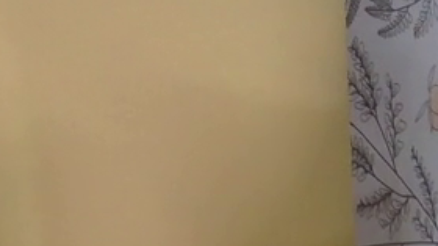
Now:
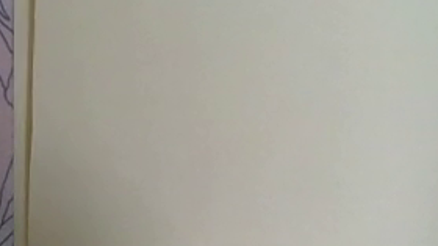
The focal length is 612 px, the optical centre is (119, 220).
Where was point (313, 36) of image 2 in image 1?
[204, 94]
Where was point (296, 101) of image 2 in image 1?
[197, 146]
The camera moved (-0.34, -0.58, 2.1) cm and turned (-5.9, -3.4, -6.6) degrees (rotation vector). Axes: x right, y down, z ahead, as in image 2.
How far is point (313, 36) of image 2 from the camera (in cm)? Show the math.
In image 1: (204, 94)
Lens distortion: small
With the camera's turn undone = (204, 94) rotated by (5.9, 3.4, 6.6) degrees = (262, 38)
Shift in x = 262 − 313 = -51 px
Pixels from centre = 262 − 119 = 143 px
Depth = (focal length × move right − pixels from centre × move ahead) ÷ shift = (612 × (-0.34) − 143 × 2.1) ÷ (-51) = (-208.08 − 300.3) ÷ (-51) = -508.38 ÷ (-51) = 10.0 cm
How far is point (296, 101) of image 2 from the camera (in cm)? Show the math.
In image 1: (197, 146)
Lens distortion: small
With the camera's turn undone = (197, 146) rotated by (5.9, 3.4, 6.6) degrees = (248, 92)
Shift in x = 248 − 296 = -48 px
Pixels from centre = 248 − 119 = 129 px
Depth = (focal length × move right − pixels from centre × move ahead) ÷ shift = (612 × (-0.34) − 129 × 2.1) ÷ (-48) = (-208.08 − 270.9) ÷ (-48) = -478.98 ÷ (-48) = 10.0 cm
